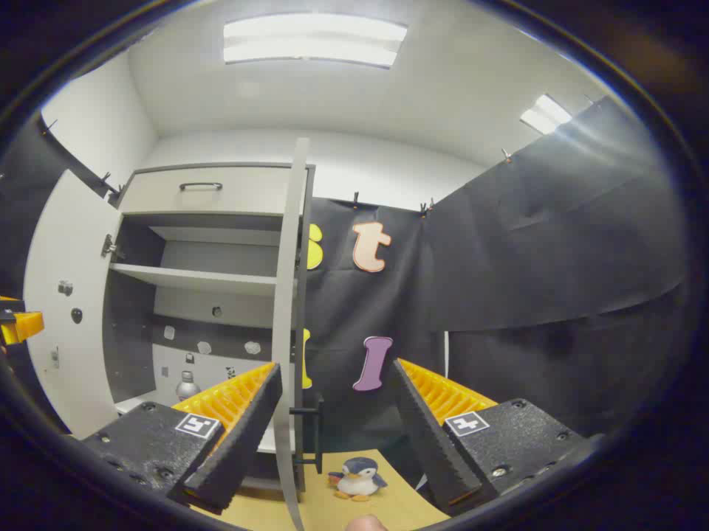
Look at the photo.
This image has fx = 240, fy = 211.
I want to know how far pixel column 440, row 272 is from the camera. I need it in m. Estimated at 1.067 m.
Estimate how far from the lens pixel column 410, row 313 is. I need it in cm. I'd say 106.0 cm.
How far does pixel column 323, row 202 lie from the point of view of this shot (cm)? Pixel column 323, row 202 sits about 122.8 cm away.
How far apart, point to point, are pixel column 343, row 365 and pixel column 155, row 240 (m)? About 0.898 m.
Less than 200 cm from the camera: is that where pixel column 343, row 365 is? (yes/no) yes
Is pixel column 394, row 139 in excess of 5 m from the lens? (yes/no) no
